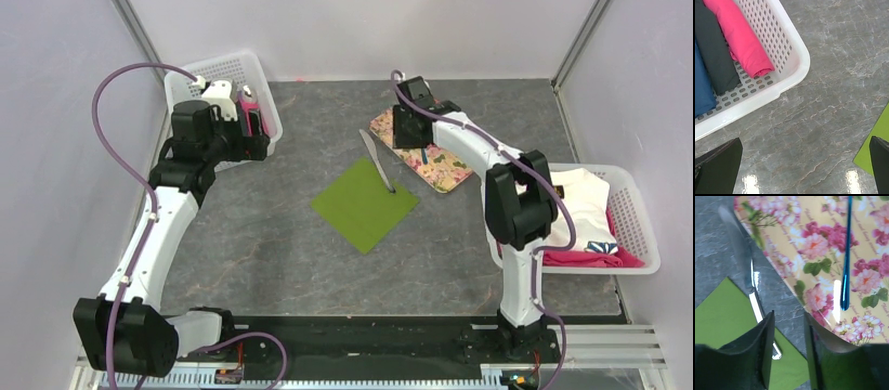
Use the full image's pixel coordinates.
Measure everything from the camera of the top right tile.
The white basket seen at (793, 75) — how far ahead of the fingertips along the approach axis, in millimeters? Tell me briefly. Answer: Still 145 millimetres.
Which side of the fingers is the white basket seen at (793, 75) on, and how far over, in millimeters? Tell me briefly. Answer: 17 millimetres left, roughly.
